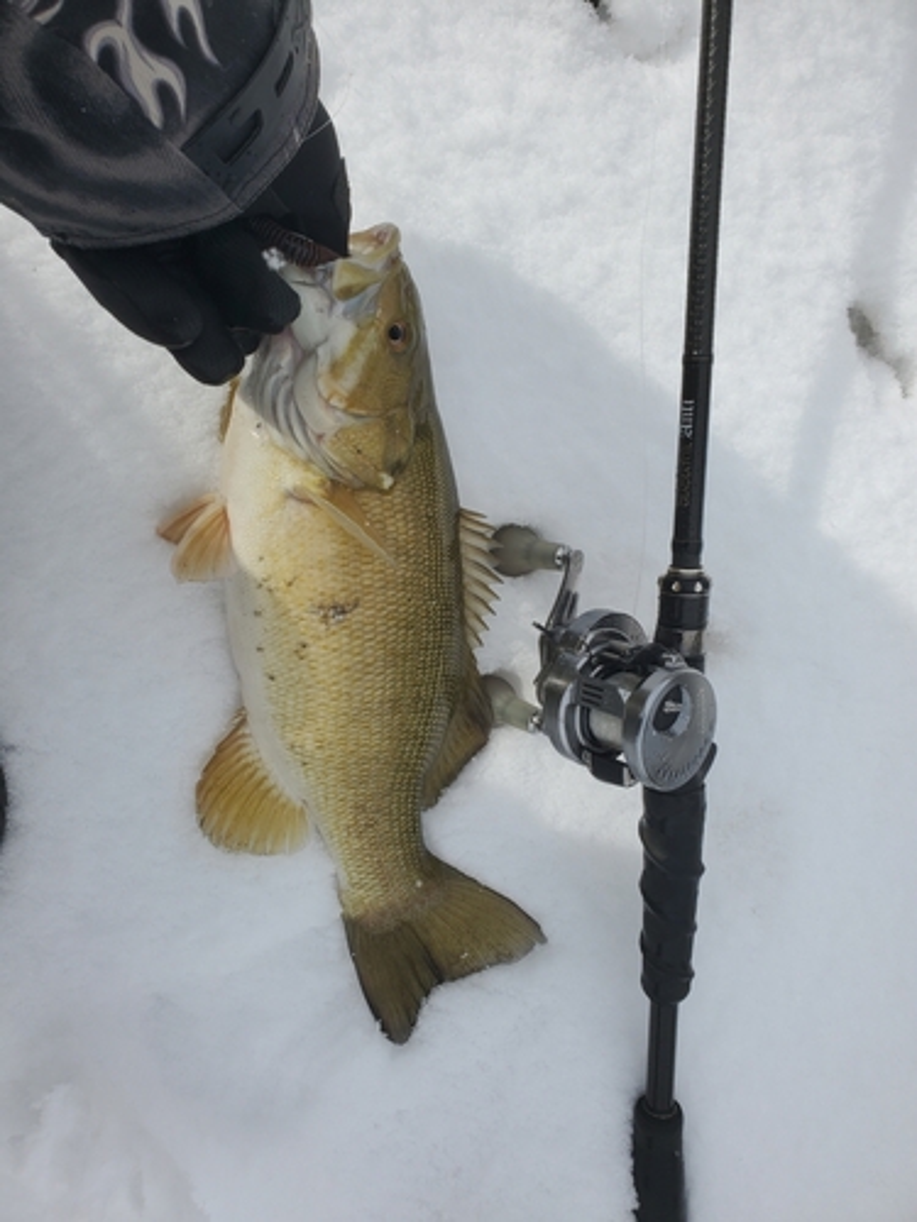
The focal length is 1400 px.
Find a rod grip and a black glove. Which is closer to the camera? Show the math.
Rod grip: pixel (671, 885), depth ≈ 71.7 cm
Black glove: pixel (221, 270), depth ≈ 58.4 cm
Compare the depths: 58.4 < 71.7
Closer: black glove
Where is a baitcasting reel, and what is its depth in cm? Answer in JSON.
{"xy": [605, 683], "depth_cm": 66.1}
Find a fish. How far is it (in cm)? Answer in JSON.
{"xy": [350, 629], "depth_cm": 68.9}
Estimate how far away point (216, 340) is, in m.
0.600
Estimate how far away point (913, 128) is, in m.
0.885
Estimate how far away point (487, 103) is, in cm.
82.0
